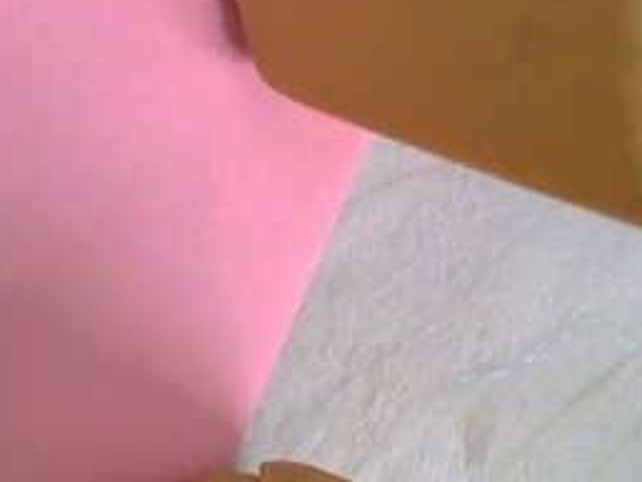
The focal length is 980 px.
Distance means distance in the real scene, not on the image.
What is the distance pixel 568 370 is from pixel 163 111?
86 millimetres

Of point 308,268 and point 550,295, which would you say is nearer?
point 308,268

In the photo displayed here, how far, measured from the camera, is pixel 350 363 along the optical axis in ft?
0.348

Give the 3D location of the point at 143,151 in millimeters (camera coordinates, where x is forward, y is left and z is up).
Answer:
(77, 14, 7)

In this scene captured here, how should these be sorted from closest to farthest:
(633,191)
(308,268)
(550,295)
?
(633,191)
(308,268)
(550,295)

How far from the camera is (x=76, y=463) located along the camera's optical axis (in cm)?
7.9

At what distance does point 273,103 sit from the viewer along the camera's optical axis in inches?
3.39

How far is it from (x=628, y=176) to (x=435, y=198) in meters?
0.050

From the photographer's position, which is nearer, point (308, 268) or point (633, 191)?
point (633, 191)

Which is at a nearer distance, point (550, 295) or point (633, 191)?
point (633, 191)

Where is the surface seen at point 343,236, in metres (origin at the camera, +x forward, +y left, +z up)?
(0.100, -0.002, 0.001)

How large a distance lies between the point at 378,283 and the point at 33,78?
0.162 feet

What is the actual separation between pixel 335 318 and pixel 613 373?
68 mm

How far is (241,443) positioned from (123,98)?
0.120ft

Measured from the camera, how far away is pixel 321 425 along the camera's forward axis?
10.5 cm

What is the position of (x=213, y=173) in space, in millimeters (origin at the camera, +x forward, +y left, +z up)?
(82, 9, 6)

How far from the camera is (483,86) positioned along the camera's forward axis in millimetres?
66

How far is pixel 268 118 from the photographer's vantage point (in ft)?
0.281

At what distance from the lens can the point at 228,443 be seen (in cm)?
9.2

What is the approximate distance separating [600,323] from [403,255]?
0.052m

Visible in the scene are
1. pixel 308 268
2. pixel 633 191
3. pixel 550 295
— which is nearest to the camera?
pixel 633 191

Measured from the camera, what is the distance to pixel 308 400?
0.102 metres

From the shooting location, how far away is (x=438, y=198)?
11.1cm
